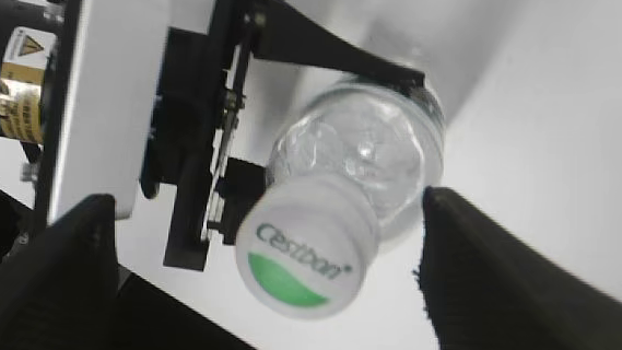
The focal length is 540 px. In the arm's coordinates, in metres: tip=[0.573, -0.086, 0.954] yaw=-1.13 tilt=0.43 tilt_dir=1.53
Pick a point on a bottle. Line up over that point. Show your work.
Bottle: at (353, 165)
Spot straight below the gripper: (274, 228)
Offset right in the picture ~ 0.005 m
Offset up in the picture ~ -0.003 m
Picture right, in the arm's axes = (cos(yaw), sin(yaw)) = (cos(-1.13), sin(-1.13)) = (0.427, -0.904)
Picture up, in the arm's axes = (-sin(yaw), cos(yaw)) = (0.904, 0.427)
Move = offset right * picture right + offset up * picture up = 0.005 * (0.427, -0.904) + (-0.003) * (0.904, 0.427) = (-0.001, -0.006) m
Goal = tip + move = (0.573, -0.086) + (-0.001, -0.006) = (0.572, -0.092) m
Length of the move = sqrt((-0.001)**2 + (-0.006)**2) = 0.006 m
Lined up before moving (within 0.02 m)? 0.006 < 0.02, so yes
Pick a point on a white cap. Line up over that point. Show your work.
White cap: at (307, 242)
Spot straight below the gripper: (274, 228)
Offset right in the picture ~ 0.008 m
Offset up in the picture ~ -0.003 m
Picture right, in the arm's axes = (cos(yaw), sin(yaw)) = (cos(-1.13), sin(-1.13)) = (0.427, -0.904)
Picture up, in the arm's axes = (-sin(yaw), cos(yaw)) = (0.904, 0.427)
Move = offset right * picture right + offset up * picture up = 0.008 * (0.427, -0.904) + (-0.003) * (0.904, 0.427) = (0.001, -0.009) m
Goal = tip + move = (0.573, -0.086) + (0.001, -0.009) = (0.574, -0.095) m
Length of the move = sqrt(0.001**2 + (-0.009)**2) = 0.009 m
Lined up before moving (within 0.02 m)? 0.009 < 0.02, so yes
